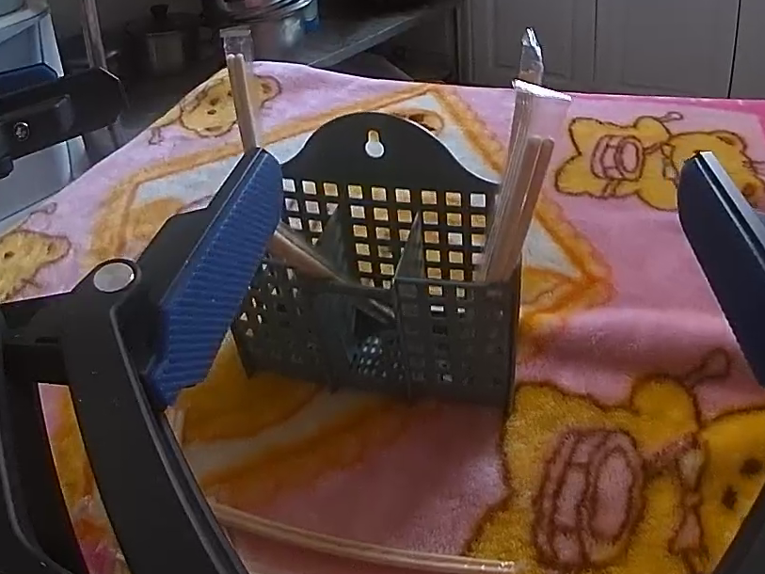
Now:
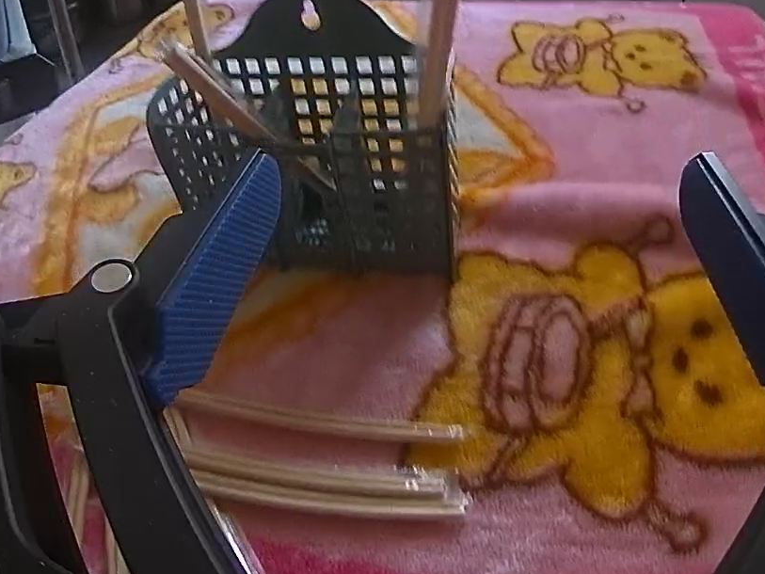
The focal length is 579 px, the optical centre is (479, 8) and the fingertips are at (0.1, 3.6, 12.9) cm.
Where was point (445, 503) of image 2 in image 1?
out of view
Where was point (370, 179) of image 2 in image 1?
[429, 304]
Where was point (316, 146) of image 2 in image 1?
[377, 289]
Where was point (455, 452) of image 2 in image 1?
out of view
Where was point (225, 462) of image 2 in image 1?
out of view
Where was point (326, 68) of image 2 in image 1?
[389, 198]
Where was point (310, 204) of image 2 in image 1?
[363, 325]
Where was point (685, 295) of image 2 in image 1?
[738, 432]
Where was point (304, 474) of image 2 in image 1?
out of view
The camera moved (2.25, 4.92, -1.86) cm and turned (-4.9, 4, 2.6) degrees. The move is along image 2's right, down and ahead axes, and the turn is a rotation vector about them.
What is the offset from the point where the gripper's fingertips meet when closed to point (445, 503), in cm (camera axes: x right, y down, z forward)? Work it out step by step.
Same point in image 1: out of view, so can't triangulate
Depth by eye ≈ 17.8 cm
Right of the camera ≈ -1.5 cm
Down from the camera ≈ 21.1 cm
From the fingertips = (right, down, depth) − fingertips = (-1.5, 21.1, 17.8) − (0.1, 3.6, 12.9) = (-1.6, 17.5, 4.9) cm
If I closed now, would that point be between the fingertips? no
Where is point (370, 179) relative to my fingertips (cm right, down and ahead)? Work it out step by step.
Same point in image 1: (429, 304)
Lens distortion: too large to triangulate
Depth by eye ≈ 29.5 cm
Right of the camera ≈ -5.8 cm
Down from the camera ≈ 9.1 cm
From the fingertips = (right, down, depth) − fingertips = (-5.8, 9.1, 29.5) − (0.1, 3.6, 12.9) = (-5.9, 5.5, 16.6) cm
If I closed now, would that point be between the fingertips? no
